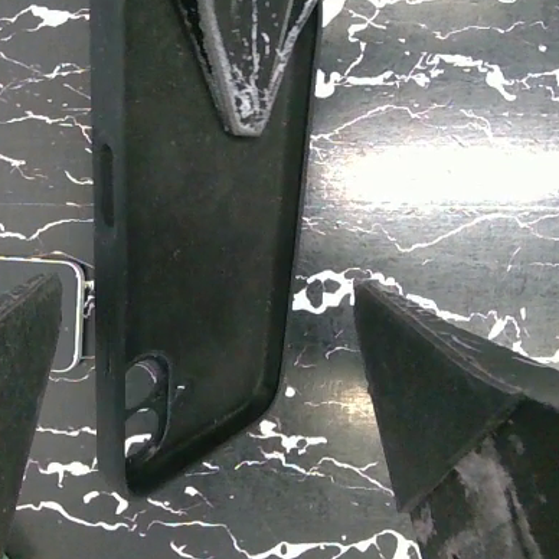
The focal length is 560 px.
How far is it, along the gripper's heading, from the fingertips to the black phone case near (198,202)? Roughly 21 millimetres.
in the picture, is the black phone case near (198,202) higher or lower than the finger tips Higher.
